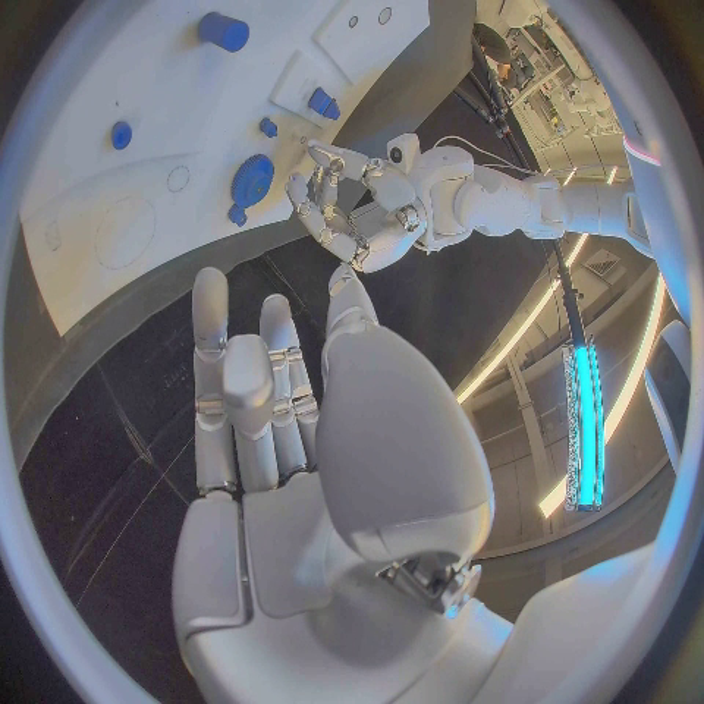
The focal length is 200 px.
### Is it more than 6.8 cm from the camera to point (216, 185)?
Yes

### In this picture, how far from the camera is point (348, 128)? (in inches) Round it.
Approximately 10 in

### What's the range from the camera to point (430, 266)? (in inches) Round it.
Approximately 40 in

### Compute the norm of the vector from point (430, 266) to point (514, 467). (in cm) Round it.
Approximately 261 cm

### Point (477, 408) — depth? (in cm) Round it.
Approximately 258 cm

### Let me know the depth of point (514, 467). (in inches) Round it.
Approximately 76 in

